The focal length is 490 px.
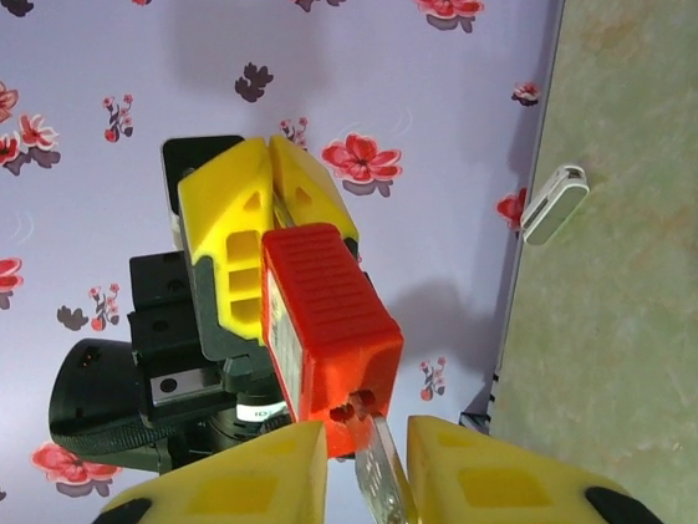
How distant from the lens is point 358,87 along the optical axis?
705 mm

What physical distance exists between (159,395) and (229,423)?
5.2 centimetres

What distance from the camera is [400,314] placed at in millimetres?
733

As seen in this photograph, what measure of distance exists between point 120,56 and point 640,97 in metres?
0.647

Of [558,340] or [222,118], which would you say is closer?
[558,340]

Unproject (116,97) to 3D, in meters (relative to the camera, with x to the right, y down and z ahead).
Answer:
(-0.324, -0.229, 0.671)

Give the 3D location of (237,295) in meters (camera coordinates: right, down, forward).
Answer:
(-0.035, 0.010, 0.152)

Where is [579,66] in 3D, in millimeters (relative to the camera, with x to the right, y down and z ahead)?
(275, -234, 566)

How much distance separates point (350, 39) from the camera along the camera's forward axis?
0.699m

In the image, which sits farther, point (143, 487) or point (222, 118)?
point (222, 118)

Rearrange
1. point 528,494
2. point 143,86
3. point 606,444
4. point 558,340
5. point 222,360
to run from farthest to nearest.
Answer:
point 143,86 > point 558,340 > point 606,444 > point 222,360 > point 528,494

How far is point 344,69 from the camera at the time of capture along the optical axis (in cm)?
70.1

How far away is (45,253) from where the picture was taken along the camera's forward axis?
676 millimetres

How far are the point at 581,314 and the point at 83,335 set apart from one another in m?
0.646

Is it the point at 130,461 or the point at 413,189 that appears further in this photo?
the point at 413,189

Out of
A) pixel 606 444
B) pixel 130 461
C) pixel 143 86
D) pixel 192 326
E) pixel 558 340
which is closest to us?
pixel 192 326

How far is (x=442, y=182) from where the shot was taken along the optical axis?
28.61 inches

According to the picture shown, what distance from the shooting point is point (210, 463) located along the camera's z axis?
0.245ft

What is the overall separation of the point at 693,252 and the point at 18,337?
2.623ft

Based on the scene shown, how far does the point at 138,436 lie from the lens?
0.236 meters

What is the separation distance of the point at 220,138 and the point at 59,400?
0.484 ft

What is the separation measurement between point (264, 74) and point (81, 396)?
0.566 metres

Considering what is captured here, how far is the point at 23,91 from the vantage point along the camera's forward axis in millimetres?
658
